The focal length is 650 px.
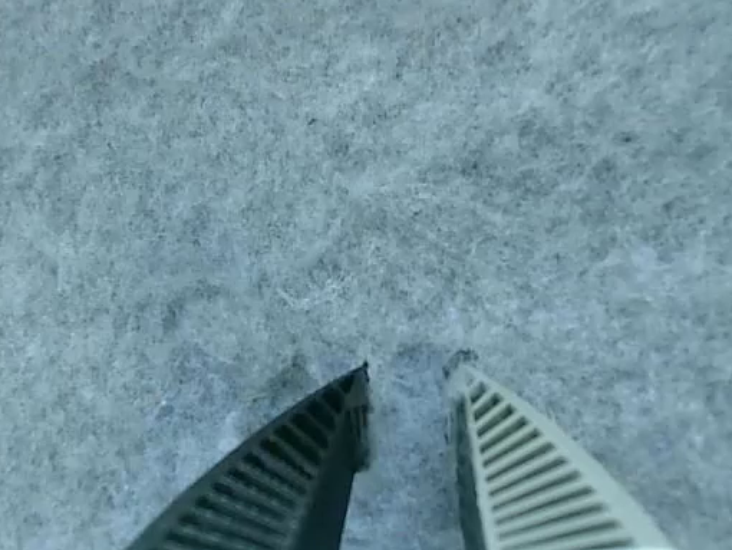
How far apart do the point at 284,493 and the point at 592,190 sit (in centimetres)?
7.4

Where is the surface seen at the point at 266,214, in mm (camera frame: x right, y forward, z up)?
(-22, 146, 13)

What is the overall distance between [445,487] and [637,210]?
0.210 feet

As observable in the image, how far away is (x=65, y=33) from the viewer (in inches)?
6.91

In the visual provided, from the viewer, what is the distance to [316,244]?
0.141 metres

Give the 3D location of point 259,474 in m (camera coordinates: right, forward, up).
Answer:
(-0.016, 0.095, -0.029)

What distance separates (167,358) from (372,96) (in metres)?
0.079

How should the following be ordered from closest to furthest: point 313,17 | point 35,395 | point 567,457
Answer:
point 567,457, point 313,17, point 35,395

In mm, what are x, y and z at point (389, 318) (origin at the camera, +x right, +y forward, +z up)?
(5, 133, -9)

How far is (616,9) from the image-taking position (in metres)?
0.115

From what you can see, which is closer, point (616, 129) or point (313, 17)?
point (616, 129)

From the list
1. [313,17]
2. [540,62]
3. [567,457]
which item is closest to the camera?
[567,457]

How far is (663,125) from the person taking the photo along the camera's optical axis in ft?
0.364

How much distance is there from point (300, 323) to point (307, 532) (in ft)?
0.193

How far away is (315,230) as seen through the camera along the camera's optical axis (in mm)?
141

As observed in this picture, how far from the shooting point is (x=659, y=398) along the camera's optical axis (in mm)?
110

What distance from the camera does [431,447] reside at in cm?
12.9

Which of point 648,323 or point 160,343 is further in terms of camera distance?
point 160,343

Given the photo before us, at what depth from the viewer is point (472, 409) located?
11.3cm

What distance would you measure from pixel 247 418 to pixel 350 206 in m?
0.054

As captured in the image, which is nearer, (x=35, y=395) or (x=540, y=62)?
(x=540, y=62)

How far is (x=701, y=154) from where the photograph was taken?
10.8 cm

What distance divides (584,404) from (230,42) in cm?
11.0
